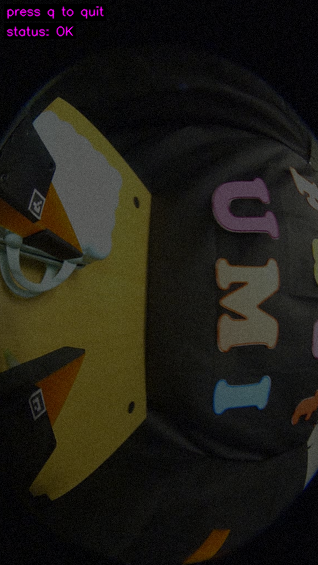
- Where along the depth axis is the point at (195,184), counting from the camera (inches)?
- I'd say 29.1 in.
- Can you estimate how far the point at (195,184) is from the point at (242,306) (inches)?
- Close to 23.3 in.
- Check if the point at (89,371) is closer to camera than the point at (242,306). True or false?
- true
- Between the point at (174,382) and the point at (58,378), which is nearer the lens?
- The point at (58,378) is closer to the camera.
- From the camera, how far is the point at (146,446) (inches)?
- It's roughly 20.8 in from the lens.
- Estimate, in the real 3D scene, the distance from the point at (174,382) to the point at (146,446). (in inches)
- The distance is about 14.4 in.
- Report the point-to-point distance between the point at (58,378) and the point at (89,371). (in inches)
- It comes to 14.7 in.
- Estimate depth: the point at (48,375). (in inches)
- I'd say 2.9 in.
